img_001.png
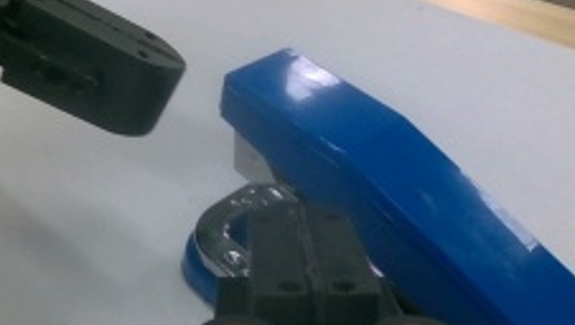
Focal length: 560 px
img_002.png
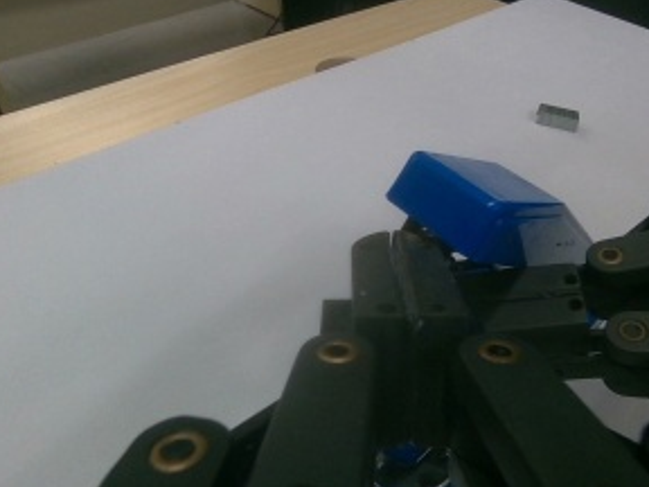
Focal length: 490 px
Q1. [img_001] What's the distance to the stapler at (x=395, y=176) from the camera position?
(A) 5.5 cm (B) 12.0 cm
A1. B

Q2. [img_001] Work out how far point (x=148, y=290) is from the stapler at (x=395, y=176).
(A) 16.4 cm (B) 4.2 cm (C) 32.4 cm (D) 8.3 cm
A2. D

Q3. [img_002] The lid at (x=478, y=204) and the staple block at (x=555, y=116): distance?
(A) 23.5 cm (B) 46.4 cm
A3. A

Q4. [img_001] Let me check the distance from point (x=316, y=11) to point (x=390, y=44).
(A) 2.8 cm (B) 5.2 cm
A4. B

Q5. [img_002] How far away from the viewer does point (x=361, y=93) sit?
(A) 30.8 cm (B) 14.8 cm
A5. A

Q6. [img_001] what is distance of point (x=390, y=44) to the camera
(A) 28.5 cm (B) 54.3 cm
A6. A

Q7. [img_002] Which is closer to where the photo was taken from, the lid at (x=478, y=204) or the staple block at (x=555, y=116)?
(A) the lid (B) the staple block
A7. A

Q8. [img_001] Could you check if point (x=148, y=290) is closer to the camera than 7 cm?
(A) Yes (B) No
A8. B

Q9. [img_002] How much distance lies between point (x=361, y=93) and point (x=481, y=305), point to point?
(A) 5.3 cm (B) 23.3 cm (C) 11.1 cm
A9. B

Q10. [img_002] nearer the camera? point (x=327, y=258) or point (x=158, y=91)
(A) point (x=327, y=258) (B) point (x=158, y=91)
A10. A

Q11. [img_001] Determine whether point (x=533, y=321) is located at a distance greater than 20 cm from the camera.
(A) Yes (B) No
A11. B

